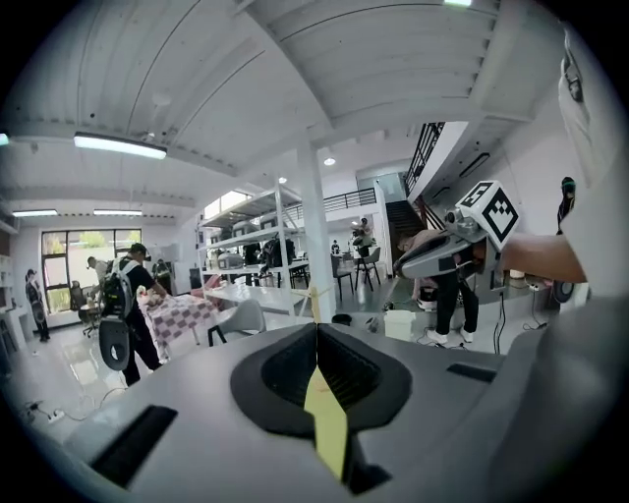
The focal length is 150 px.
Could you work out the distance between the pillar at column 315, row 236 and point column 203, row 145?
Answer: The Euclidean distance from the pillar at column 315, row 236 to point column 203, row 145 measures 2.18 m.
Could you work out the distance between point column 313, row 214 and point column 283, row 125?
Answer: The Euclidean distance from point column 313, row 214 to point column 283, row 125 measures 1.34 m.
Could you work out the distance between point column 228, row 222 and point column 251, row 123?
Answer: The Euclidean distance from point column 228, row 222 to point column 251, row 123 measures 1.66 m.
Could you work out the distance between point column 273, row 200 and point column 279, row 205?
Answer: The Euclidean distance from point column 273, row 200 to point column 279, row 205 measures 0.43 m.
